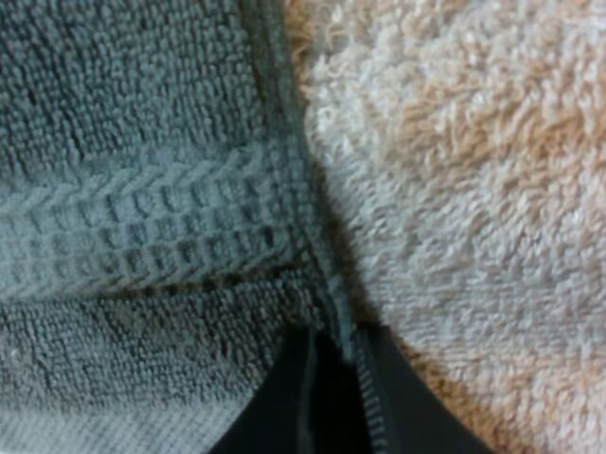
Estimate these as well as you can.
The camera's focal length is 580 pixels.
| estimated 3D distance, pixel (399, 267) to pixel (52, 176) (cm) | 7.4 |
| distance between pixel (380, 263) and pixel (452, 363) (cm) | 2.5 |
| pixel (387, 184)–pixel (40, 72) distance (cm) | 7.0 |
